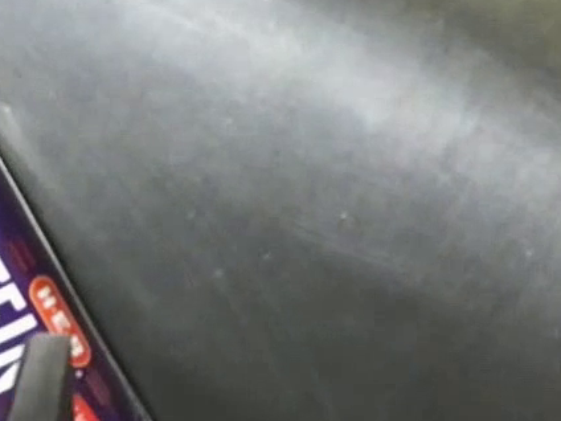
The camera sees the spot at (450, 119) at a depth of 21.7 cm.
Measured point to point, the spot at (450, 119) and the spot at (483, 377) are 6.0 cm apart.
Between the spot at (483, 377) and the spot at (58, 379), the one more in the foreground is the spot at (58, 379).
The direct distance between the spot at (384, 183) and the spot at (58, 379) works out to 10.5 cm.
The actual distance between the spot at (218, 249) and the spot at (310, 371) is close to 3.6 cm.
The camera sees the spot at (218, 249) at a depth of 22.2 cm.
